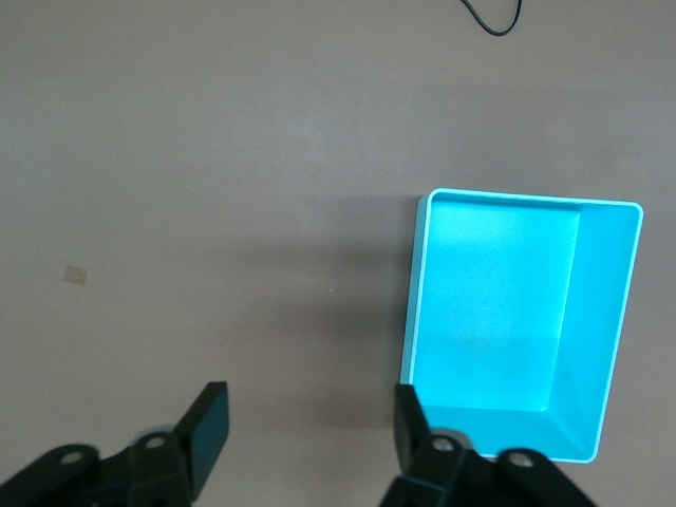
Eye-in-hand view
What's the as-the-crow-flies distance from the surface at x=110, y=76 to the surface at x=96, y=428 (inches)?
20in
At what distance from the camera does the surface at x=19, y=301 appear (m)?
0.57m
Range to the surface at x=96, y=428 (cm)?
60cm
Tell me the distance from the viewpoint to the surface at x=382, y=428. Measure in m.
0.60m
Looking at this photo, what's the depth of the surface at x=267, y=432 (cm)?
60cm
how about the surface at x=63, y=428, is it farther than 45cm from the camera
yes
